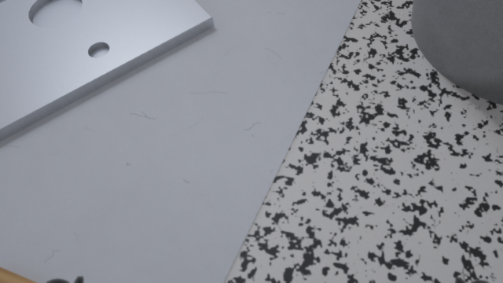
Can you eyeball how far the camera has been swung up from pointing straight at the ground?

32 deg

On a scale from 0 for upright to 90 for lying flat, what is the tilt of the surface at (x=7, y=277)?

90 deg

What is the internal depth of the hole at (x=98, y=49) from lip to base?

0.005 m

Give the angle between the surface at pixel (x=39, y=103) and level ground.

1 deg

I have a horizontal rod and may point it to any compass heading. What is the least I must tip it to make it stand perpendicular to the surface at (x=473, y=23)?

7 deg

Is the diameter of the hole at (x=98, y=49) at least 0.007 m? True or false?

True

